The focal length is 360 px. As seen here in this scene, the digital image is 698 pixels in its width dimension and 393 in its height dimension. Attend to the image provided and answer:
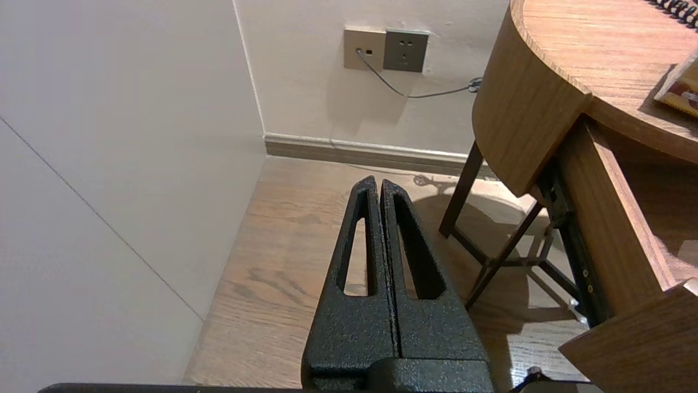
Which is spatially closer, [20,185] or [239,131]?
[20,185]

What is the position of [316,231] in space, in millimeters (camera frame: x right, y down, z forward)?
(-77, 70, 823)

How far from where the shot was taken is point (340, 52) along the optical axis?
2.379 feet

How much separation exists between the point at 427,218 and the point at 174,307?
0.561 meters

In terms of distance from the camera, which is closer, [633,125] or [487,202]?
[633,125]

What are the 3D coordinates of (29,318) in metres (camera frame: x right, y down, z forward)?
(-0.310, 0.114, 0.343)

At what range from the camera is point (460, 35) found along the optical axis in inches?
26.27

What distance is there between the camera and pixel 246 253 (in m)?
0.777

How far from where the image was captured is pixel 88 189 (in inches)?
15.68

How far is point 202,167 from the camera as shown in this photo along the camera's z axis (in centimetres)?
63.1

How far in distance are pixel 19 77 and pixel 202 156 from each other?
31.7 centimetres

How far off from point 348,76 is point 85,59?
492mm

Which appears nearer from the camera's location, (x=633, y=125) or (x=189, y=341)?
(x=633, y=125)

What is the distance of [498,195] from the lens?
3.015 feet

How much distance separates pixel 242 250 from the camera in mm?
781

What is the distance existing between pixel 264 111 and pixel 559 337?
81.0cm

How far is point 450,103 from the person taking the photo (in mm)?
784

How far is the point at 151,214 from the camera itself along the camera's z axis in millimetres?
510

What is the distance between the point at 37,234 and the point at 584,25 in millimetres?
597

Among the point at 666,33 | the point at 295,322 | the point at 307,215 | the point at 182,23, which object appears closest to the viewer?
the point at 666,33

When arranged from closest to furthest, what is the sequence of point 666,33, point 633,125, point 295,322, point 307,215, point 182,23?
point 633,125 → point 666,33 → point 182,23 → point 295,322 → point 307,215

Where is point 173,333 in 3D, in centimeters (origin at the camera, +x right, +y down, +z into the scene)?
(-29.3, 22.1, 58.8)

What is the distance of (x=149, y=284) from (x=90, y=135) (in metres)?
0.232
